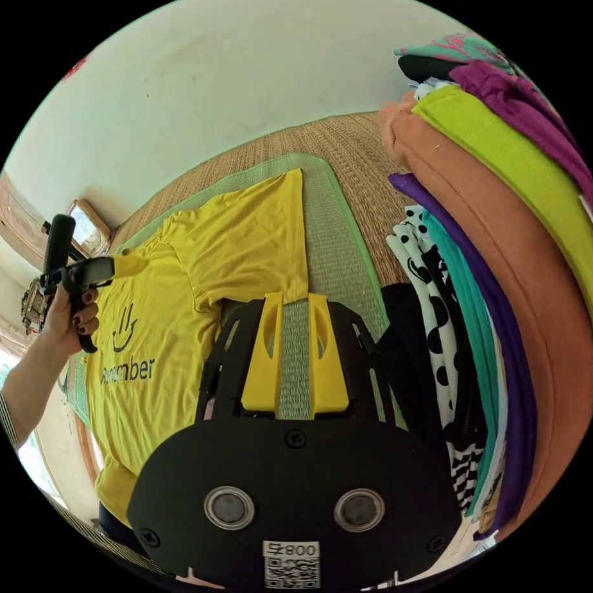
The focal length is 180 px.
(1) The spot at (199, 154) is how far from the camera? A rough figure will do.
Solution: Its depth is about 49cm.
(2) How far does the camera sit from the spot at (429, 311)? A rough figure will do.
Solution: Close to 14cm.
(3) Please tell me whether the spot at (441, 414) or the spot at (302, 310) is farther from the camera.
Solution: The spot at (302, 310) is deeper.
